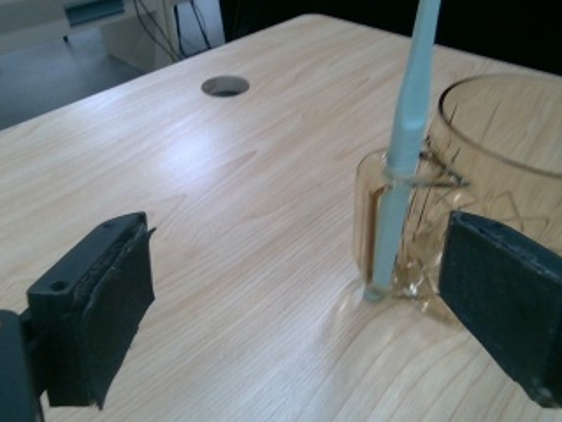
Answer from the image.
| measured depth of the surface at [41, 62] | 70.5 inches |
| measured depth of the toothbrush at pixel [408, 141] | 5.6 inches |
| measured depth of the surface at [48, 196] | 10.2 inches |
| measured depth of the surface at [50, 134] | 12.4 inches |
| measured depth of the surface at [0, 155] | 11.5 inches |
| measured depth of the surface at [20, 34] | 44.4 inches |
